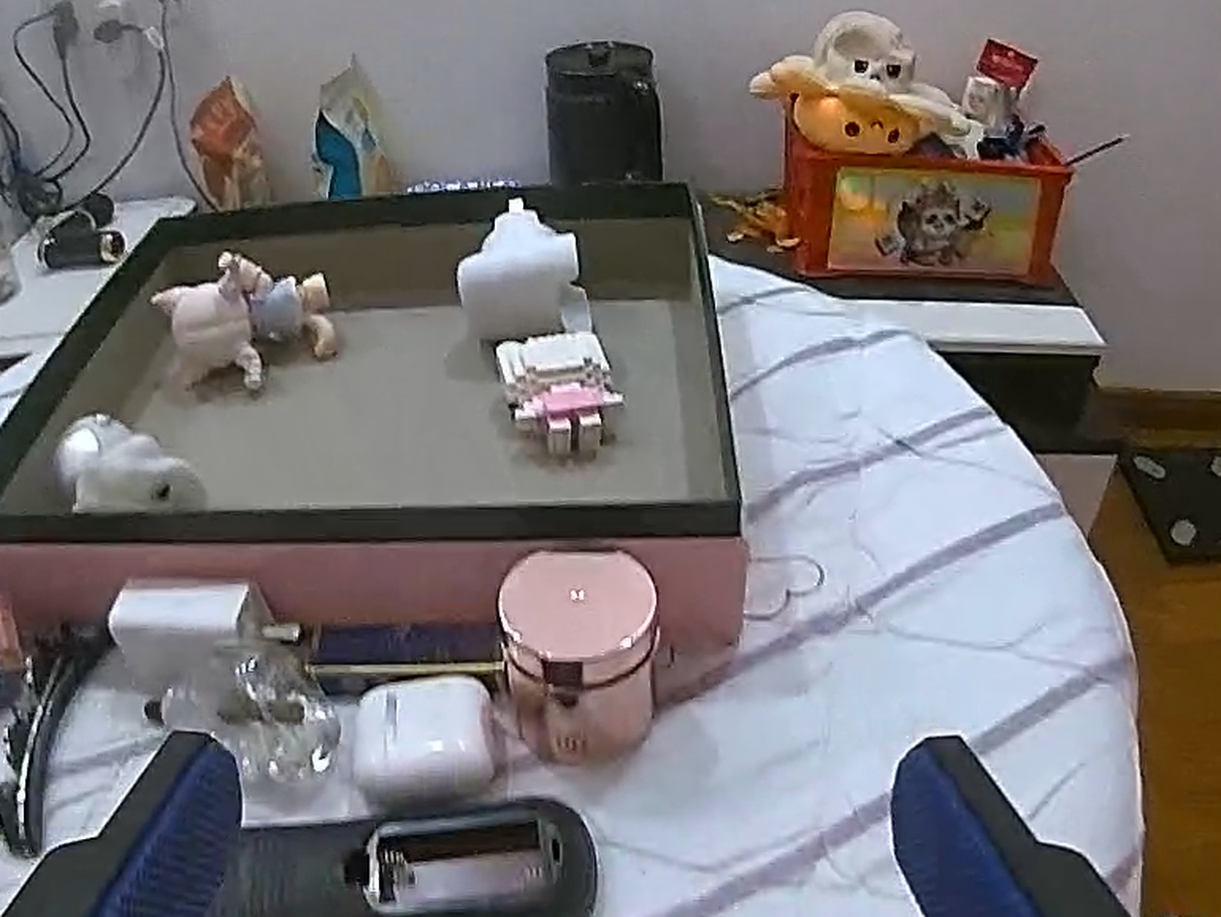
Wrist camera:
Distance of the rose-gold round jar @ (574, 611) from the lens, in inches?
The rose-gold round jar @ (574, 611) lies at roughly 10.5 in from the camera.
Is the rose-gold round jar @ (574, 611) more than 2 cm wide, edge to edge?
yes
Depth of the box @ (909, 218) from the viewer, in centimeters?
The box @ (909, 218) lies at roughly 103.6 cm from the camera.
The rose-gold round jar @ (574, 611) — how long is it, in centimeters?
The longest side of the rose-gold round jar @ (574, 611) is approximately 6.2 cm.
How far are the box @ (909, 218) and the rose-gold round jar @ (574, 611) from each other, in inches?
The vector from the box @ (909, 218) to the rose-gold round jar @ (574, 611) has a length of 36.7 in.
